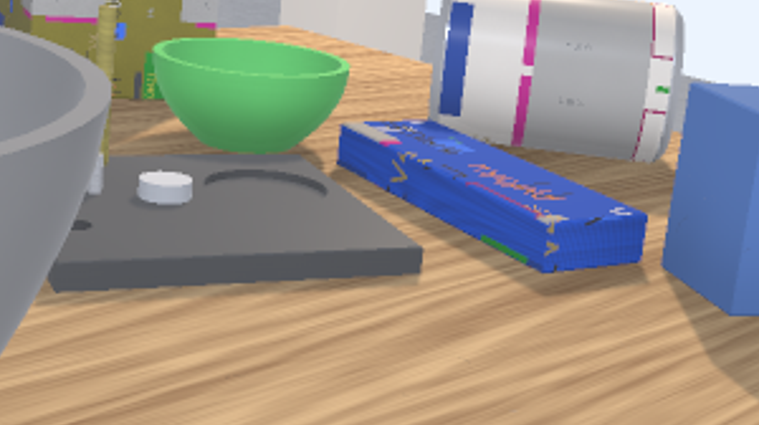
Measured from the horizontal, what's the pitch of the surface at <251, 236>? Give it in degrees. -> 0°
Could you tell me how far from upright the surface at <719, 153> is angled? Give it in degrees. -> 0°
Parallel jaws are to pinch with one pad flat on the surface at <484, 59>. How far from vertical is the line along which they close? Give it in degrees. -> 78°
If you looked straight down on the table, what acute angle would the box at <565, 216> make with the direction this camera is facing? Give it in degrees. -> 33°
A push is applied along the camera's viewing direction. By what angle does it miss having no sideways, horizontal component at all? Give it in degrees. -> 74°
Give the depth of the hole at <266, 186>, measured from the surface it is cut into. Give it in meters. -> 0.003m
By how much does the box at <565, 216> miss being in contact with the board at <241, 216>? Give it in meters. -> 0.025m
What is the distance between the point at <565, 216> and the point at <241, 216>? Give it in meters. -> 0.109m
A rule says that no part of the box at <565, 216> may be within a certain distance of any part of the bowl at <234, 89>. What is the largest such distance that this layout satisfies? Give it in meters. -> 0.010m
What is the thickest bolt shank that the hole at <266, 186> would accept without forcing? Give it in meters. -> 0.045m
